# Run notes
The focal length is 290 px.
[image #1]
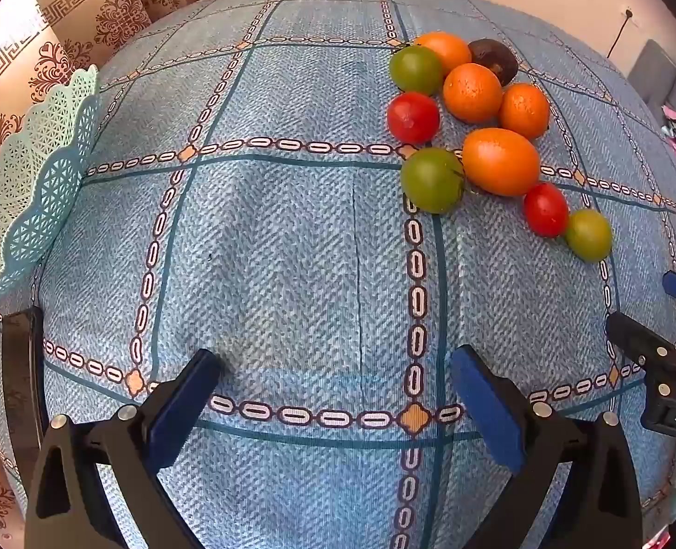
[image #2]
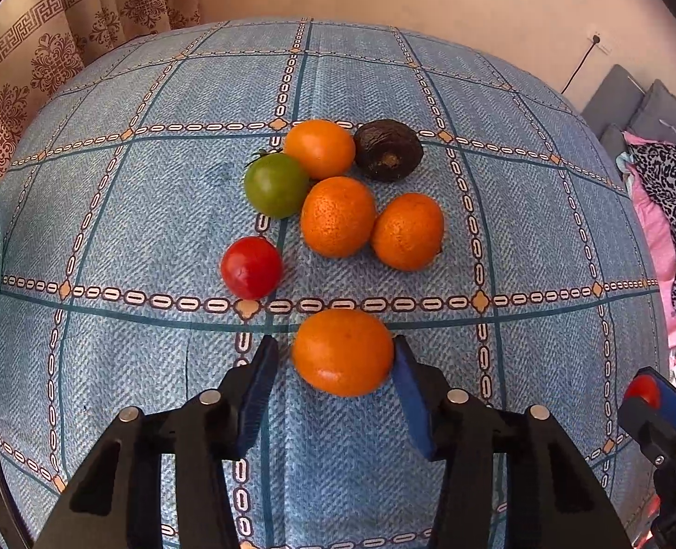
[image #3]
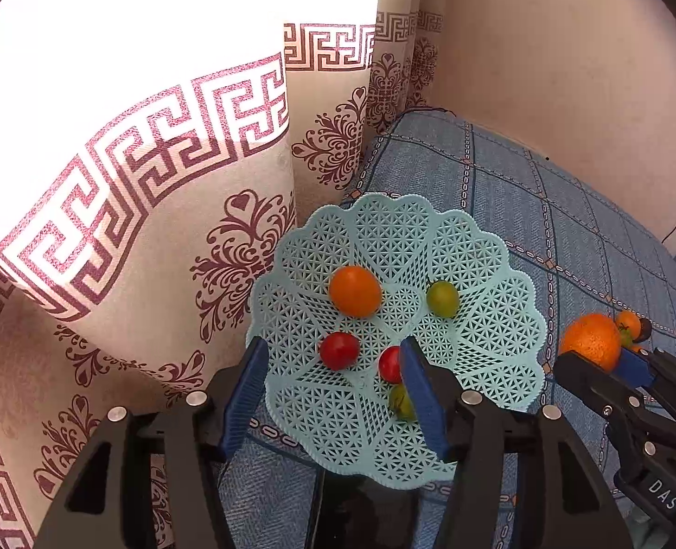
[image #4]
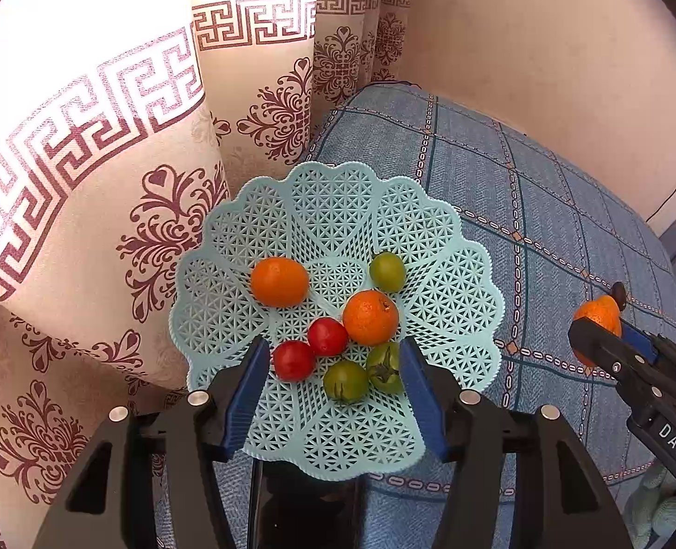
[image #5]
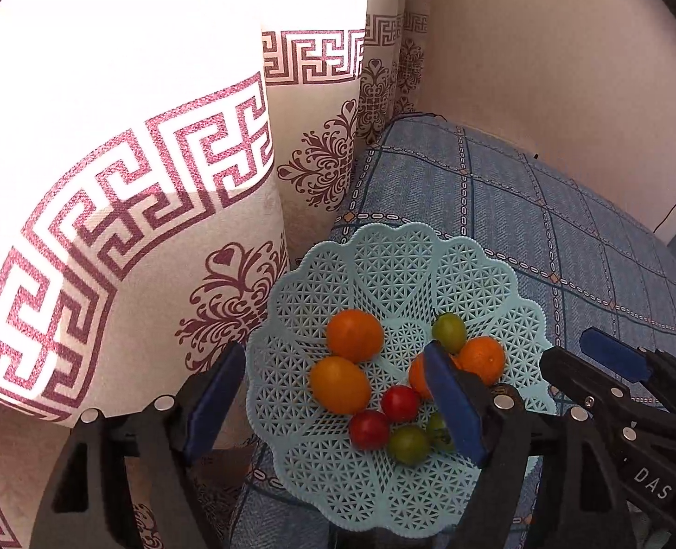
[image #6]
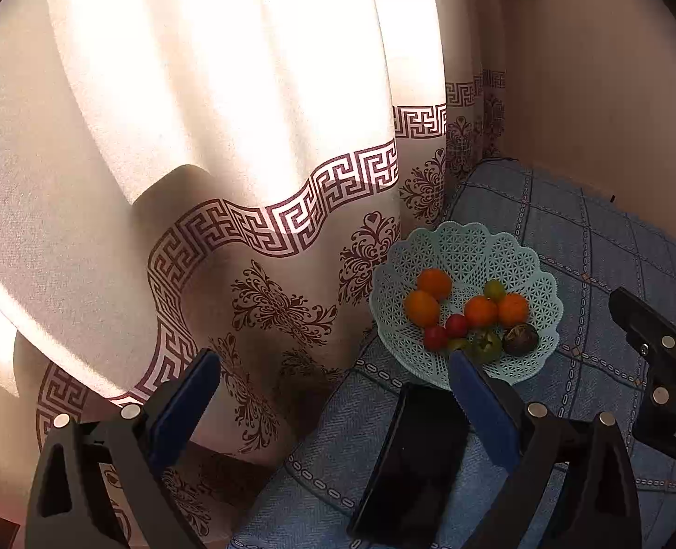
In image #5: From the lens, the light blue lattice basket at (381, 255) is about 8.8in away.
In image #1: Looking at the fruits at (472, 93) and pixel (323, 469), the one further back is the fruits at (472, 93).
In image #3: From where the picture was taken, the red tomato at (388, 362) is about 7.5in away.
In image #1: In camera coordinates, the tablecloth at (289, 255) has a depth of 4.8in.
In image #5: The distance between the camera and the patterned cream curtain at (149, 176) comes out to 3.0in.
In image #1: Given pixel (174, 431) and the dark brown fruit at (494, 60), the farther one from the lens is the dark brown fruit at (494, 60).
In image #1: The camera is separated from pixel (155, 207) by 5.1in.
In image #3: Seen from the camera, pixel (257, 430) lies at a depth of 7.1in.
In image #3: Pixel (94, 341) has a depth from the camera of 3.7in.
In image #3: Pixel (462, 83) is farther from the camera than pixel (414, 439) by 25.1in.
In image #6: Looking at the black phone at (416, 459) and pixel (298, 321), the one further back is pixel (298, 321).
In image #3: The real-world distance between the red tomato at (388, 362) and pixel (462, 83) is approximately 42.0in.
